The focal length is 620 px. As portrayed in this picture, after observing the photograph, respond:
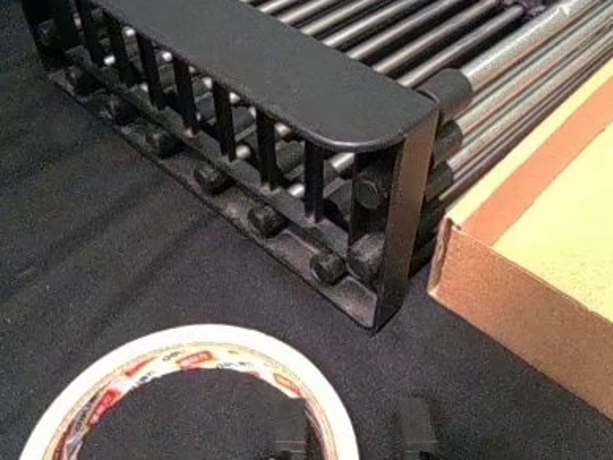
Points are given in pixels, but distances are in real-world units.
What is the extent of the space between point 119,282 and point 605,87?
20.0cm

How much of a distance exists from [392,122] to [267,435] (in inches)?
3.92

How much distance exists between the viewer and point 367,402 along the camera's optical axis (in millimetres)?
190

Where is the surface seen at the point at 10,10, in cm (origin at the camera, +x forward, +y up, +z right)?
(36.0, 12.6, -16.9)

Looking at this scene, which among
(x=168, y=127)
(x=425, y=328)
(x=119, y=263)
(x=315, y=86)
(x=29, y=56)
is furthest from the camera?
(x=29, y=56)

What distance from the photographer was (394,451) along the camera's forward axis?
7.04 inches

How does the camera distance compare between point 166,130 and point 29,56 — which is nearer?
point 166,130

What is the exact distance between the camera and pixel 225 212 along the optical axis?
24.1cm

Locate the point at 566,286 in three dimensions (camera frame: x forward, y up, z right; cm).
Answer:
(21.7, -2.0, 9.2)

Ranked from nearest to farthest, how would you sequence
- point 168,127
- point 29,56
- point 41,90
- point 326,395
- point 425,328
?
point 326,395 → point 425,328 → point 168,127 → point 41,90 → point 29,56

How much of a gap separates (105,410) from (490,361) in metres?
0.121

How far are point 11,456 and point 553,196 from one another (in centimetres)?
21.1

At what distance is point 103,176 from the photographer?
10.34 inches

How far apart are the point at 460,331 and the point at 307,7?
0.671 ft

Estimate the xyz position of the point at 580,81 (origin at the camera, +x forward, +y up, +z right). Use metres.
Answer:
(0.244, 0.060, 0.110)

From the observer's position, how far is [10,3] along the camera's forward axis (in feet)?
1.202

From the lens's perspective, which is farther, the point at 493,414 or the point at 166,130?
the point at 166,130

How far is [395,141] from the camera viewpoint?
0.140m

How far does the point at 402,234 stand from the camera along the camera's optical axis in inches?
6.88

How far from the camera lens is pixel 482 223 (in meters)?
0.205

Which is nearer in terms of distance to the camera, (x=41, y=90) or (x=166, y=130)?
(x=166, y=130)

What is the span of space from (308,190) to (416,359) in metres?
0.065

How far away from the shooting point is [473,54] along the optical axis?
0.312 metres
